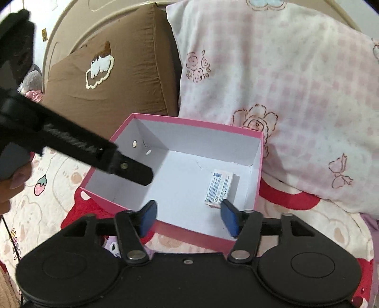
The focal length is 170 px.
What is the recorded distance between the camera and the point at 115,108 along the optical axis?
0.457 m

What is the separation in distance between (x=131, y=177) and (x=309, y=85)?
344 millimetres

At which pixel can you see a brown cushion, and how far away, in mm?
(114,71), 406 mm

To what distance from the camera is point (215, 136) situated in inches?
14.92

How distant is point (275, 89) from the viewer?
0.301 meters

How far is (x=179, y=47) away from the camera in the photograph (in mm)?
377

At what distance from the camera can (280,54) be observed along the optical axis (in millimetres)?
258

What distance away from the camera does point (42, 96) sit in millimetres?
891

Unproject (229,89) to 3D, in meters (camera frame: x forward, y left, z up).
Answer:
(0.350, -0.088, 0.160)

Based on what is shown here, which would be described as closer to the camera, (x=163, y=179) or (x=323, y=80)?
(x=323, y=80)

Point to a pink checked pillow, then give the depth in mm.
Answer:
[284,95], 296 mm

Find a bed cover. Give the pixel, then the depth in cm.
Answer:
(59, 189), 42.9 cm

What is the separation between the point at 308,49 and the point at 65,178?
27.51 inches

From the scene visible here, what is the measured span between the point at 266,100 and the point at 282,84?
2.00 inches

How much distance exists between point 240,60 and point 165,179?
1.034 feet

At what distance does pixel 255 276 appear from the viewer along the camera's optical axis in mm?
47

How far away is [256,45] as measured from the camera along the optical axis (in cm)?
26.9

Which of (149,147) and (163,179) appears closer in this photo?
(163,179)

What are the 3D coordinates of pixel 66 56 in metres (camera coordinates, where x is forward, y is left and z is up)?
(0.571, 0.574, 0.514)

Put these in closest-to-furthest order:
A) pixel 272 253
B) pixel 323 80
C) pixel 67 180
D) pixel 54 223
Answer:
pixel 272 253
pixel 323 80
pixel 54 223
pixel 67 180
